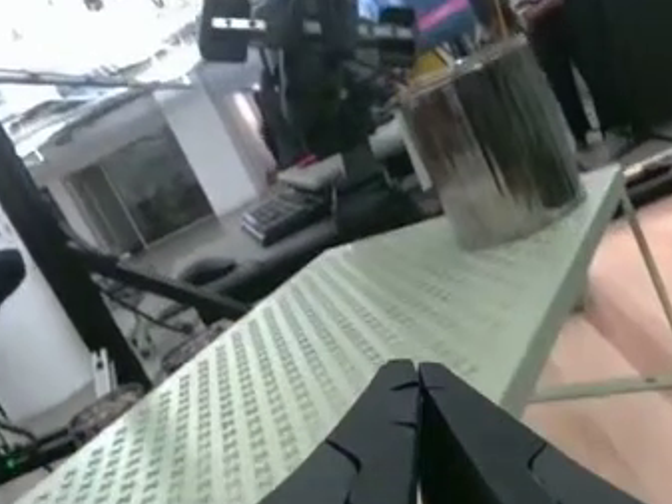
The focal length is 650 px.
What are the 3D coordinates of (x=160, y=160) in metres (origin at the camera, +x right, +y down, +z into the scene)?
(-1.209, -0.630, 4.533)

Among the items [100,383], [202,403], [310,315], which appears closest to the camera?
[202,403]

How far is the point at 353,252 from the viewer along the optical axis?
47.7cm

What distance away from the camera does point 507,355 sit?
0.230 m

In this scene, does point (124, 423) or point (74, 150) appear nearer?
point (124, 423)

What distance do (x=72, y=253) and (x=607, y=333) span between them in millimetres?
611

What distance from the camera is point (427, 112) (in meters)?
0.336

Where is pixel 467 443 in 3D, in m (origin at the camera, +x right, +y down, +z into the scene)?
(0.015, 0.022, 0.074)

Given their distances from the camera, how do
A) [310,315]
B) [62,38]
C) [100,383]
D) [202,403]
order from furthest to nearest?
[62,38]
[100,383]
[310,315]
[202,403]

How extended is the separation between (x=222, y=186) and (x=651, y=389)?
171.70 inches

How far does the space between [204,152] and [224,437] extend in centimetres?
445.3

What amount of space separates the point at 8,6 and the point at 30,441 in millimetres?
4150

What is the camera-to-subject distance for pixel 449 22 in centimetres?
103.5

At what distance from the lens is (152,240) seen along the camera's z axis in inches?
181.29

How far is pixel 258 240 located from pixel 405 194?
548mm

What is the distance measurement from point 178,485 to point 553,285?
0.171m

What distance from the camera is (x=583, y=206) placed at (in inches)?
13.49

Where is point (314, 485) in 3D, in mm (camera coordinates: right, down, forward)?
(-2, 23, 64)

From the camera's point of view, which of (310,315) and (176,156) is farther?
(176,156)

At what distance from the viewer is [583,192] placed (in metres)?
0.353

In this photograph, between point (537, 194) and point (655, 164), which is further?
point (655, 164)

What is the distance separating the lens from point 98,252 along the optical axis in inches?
31.66

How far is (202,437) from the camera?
0.928 ft
